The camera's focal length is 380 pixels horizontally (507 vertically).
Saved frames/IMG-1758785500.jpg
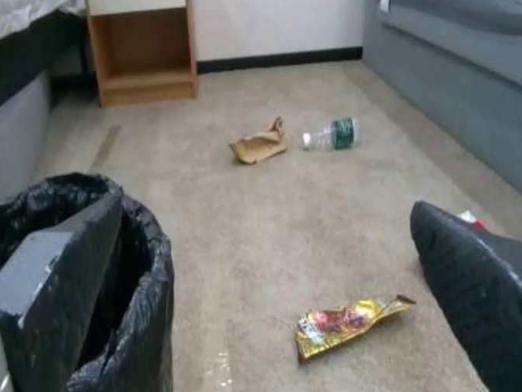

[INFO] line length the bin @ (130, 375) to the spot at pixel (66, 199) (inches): 7.7
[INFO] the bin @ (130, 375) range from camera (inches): 9.4
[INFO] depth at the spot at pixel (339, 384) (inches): 21.4
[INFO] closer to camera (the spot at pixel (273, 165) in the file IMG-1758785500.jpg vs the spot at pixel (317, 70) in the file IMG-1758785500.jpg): spot at pixel (273, 165) in the file IMG-1758785500.jpg
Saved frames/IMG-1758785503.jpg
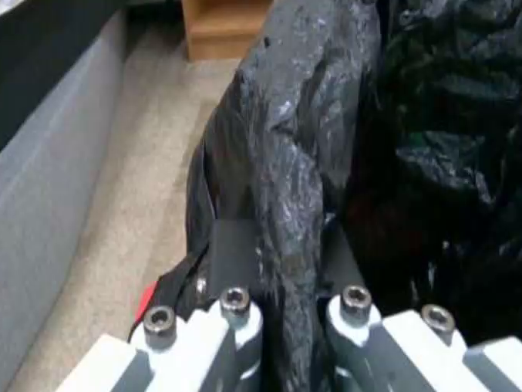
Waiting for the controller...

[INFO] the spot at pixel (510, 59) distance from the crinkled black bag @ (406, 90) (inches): 1.8
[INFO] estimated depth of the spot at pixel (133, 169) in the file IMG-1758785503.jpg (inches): 30.9
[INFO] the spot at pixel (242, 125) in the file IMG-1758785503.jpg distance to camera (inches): 5.0
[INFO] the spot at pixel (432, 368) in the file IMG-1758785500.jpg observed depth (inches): 22.1
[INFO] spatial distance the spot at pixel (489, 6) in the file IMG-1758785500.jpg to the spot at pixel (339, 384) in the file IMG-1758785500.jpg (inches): 32.8
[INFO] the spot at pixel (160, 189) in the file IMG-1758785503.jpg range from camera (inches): 29.0
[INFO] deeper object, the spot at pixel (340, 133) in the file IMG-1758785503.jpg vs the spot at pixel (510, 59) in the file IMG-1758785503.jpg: spot at pixel (510, 59) in the file IMG-1758785503.jpg
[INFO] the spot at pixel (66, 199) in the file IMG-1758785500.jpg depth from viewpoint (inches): 14.7
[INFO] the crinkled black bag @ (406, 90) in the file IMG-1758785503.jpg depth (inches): 6.9
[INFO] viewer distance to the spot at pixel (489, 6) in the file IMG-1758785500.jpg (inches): 38.3
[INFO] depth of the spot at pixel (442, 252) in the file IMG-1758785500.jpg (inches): 4.8
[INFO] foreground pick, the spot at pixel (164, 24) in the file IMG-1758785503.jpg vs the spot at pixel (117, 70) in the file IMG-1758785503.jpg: spot at pixel (117, 70) in the file IMG-1758785503.jpg
